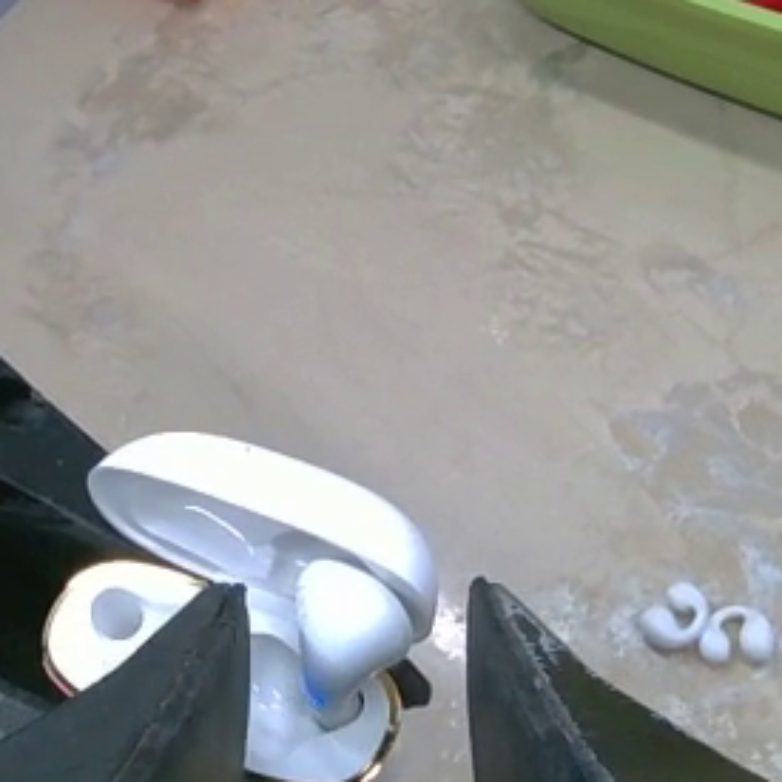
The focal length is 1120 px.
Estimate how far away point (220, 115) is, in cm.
62.2
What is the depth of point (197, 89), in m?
0.635
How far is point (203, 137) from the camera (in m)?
0.618
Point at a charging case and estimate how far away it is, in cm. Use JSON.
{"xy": [223, 510], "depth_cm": 15.2}
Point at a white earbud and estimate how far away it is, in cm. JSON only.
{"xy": [351, 618], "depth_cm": 14.6}
